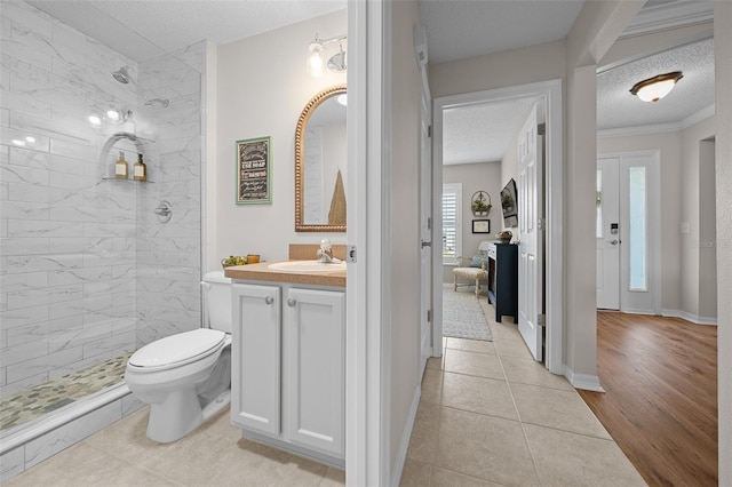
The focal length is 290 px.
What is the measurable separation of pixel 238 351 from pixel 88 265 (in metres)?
1.79

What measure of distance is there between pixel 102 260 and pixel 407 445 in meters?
2.58

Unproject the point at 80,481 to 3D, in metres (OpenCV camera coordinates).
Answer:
(-1.17, 0.98, 1.17)

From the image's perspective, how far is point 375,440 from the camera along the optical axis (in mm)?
931

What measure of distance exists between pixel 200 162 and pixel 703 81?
4.39 metres

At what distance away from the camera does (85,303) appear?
216 cm

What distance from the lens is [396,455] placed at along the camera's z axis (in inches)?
45.1

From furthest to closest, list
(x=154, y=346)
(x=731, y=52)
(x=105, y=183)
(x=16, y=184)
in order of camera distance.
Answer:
(x=105, y=183) > (x=16, y=184) > (x=154, y=346) > (x=731, y=52)

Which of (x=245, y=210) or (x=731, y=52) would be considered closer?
(x=731, y=52)

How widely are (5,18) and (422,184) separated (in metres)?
2.84

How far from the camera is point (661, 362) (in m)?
2.22

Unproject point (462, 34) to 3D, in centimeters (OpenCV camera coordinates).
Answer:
(67, -144, 197)

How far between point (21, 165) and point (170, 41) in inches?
51.8

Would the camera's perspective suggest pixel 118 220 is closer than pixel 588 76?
No

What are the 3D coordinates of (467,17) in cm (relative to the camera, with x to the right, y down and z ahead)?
(65, -144, 182)

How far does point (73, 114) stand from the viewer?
208 centimetres

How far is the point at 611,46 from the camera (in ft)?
5.67

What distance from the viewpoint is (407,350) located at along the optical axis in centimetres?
139

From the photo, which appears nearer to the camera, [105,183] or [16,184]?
[16,184]

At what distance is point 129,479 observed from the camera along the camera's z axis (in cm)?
118

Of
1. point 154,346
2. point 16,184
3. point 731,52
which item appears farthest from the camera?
point 16,184

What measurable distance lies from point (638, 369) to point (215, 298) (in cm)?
307

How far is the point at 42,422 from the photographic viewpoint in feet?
4.37
